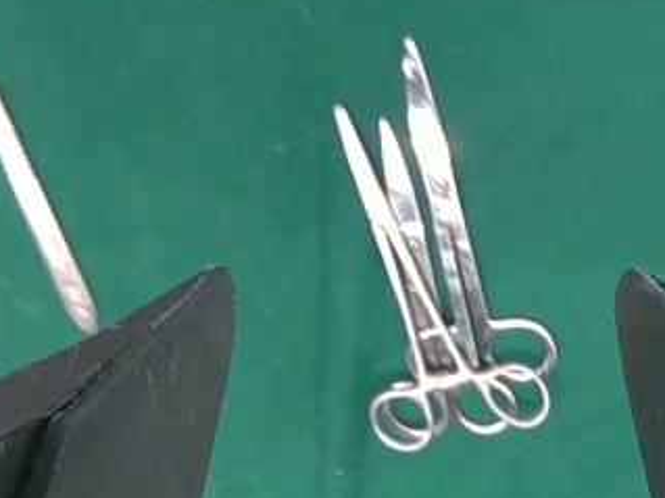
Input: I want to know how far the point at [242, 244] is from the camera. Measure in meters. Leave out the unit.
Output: 0.311
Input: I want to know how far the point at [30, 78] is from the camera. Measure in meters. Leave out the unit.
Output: 0.299
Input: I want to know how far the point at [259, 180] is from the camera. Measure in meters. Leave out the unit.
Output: 0.295
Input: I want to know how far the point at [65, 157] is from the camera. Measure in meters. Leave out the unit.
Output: 0.311
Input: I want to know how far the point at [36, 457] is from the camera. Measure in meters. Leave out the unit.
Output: 0.082
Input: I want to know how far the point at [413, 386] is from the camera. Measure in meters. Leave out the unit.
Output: 0.321
